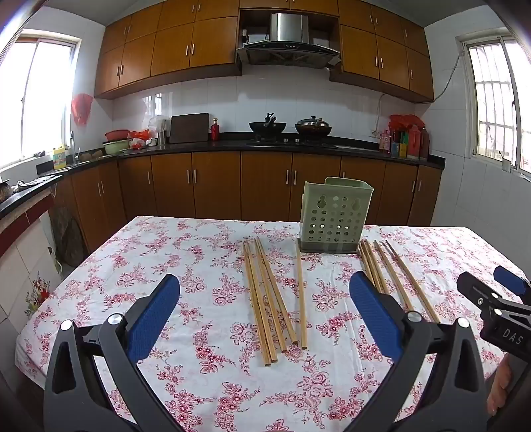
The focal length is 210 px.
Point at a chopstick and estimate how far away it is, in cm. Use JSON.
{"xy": [299, 263], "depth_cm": 36.0}
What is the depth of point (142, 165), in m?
1.44
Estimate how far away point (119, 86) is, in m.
1.32
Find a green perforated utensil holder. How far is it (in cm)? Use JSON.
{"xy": [334, 209], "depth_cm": 35.9}
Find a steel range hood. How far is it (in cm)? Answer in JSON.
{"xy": [288, 47], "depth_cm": 119.4}
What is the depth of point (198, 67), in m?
1.33
